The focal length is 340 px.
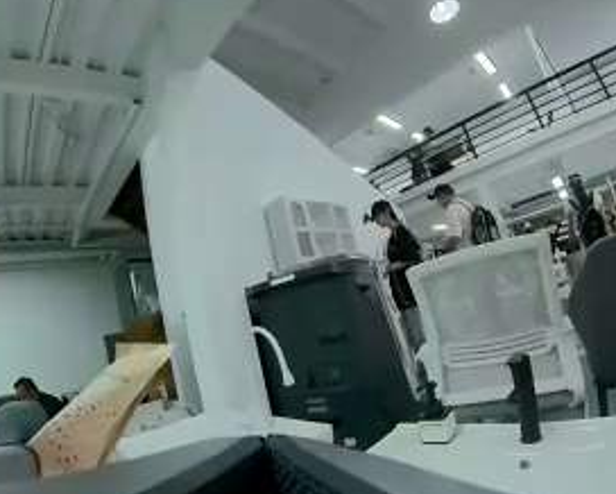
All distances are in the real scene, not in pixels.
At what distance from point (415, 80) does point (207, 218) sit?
578.7 cm

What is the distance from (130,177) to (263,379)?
8.476 ft

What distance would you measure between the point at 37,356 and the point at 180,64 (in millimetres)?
3845

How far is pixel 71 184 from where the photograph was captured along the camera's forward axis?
9.998 ft

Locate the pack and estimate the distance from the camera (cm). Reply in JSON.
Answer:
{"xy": [98, 402], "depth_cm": 15.4}

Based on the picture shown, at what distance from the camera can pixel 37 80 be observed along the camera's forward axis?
5.059ft

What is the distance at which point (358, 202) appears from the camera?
4458mm

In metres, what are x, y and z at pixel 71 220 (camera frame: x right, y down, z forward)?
(-2.999, -0.372, 3.733)

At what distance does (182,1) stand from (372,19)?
17.169 feet

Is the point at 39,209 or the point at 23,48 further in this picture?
the point at 39,209

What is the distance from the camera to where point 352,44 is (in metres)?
6.089

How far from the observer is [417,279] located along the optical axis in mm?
1077

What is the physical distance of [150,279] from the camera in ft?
10.053

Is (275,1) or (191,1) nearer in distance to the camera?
(191,1)

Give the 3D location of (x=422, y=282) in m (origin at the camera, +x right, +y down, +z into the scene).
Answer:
(0.365, 0.109, 1.071)

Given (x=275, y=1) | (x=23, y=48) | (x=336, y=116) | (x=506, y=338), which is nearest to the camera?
(x=506, y=338)

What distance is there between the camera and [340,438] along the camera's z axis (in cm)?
132.1

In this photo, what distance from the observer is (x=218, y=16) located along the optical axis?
152.3 cm
